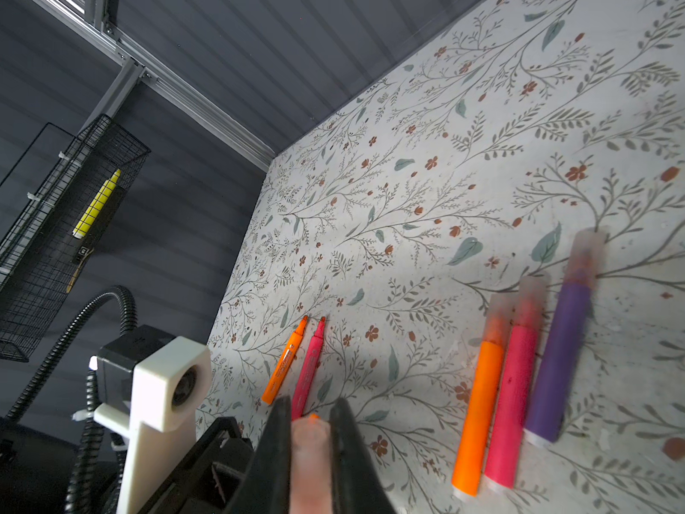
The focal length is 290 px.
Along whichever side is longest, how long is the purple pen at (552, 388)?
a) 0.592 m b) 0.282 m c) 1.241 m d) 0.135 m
d

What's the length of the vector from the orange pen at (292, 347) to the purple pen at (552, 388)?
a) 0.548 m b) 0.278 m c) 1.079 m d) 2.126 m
b

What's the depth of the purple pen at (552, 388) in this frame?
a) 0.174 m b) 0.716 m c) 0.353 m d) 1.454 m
a

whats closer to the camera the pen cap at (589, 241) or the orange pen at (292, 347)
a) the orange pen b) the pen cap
b

